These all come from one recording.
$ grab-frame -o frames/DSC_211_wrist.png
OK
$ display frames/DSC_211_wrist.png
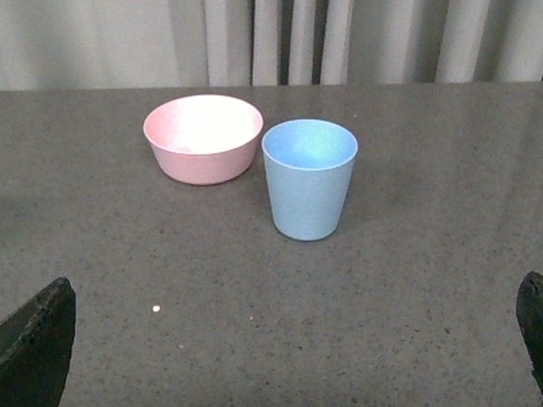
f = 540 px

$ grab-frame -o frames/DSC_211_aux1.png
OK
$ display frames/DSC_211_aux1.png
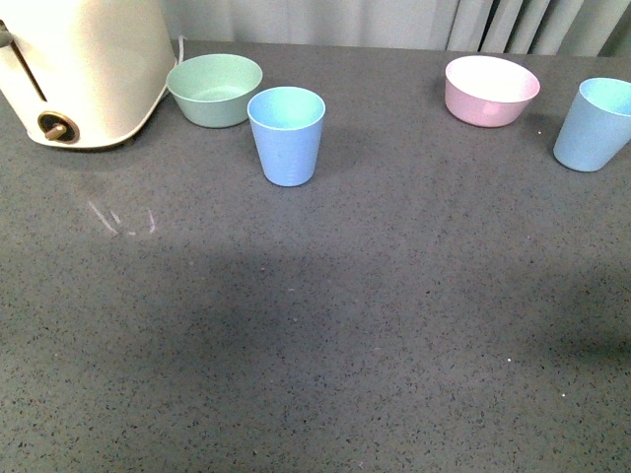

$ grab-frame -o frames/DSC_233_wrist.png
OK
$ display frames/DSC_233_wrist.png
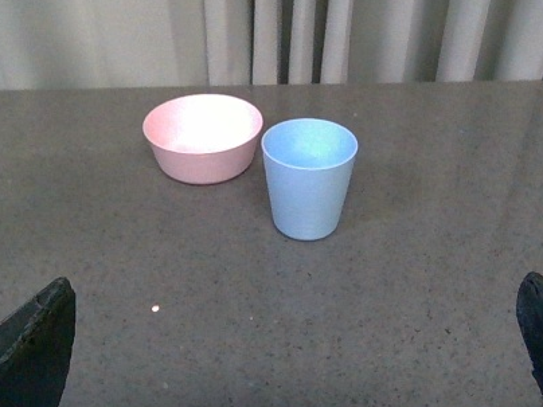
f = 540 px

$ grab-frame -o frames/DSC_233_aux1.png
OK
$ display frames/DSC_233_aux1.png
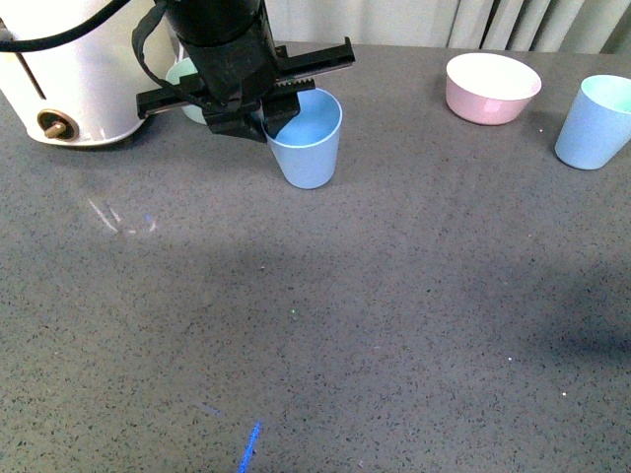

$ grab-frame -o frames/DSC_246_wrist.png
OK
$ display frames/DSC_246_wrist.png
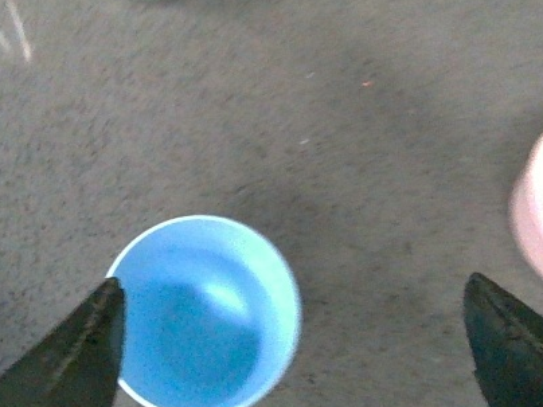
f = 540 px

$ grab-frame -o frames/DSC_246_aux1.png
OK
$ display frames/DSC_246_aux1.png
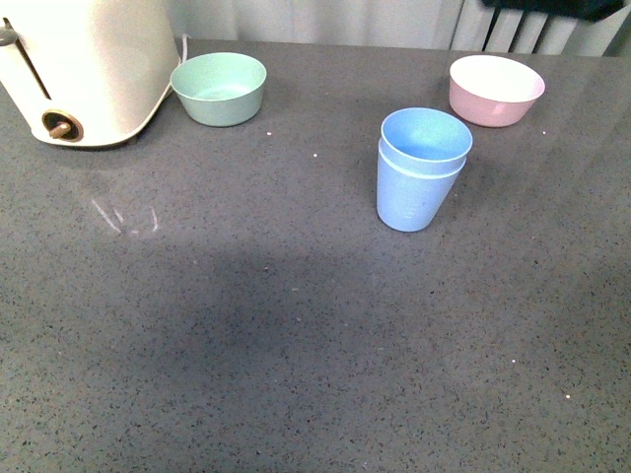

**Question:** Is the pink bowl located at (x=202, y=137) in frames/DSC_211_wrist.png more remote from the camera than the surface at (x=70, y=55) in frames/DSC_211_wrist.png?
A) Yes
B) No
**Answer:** B) No

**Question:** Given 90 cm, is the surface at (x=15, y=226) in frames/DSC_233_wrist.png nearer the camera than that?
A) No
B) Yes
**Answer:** B) Yes

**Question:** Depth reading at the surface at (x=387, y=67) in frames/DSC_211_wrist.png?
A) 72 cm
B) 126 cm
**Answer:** A) 72 cm

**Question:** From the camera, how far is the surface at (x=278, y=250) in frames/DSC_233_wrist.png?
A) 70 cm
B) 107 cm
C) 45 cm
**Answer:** C) 45 cm

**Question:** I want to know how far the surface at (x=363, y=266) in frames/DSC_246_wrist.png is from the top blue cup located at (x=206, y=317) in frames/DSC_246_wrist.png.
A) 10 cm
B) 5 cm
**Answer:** A) 10 cm

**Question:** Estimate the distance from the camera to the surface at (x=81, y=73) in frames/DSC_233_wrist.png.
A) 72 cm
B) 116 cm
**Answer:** A) 72 cm

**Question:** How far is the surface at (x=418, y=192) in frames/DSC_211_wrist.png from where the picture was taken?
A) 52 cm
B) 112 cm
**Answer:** A) 52 cm

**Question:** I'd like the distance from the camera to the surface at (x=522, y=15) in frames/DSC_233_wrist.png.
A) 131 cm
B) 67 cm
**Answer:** B) 67 cm

